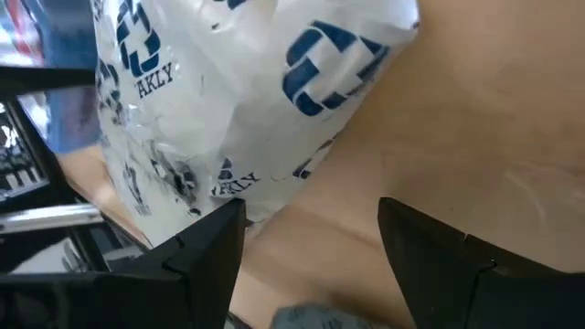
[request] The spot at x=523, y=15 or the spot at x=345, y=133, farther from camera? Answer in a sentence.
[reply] The spot at x=345, y=133 is farther.
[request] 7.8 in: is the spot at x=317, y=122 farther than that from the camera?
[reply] no
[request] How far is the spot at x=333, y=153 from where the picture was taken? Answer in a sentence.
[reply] The spot at x=333, y=153 sits about 4.7 in away.
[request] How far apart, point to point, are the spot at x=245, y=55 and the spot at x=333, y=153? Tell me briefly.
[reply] Straight line: 2.2 in.
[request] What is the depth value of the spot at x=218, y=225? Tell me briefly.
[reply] Close to 3.2 in.
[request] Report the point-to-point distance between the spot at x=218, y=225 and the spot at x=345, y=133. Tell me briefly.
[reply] Around 2.3 in, point to point.
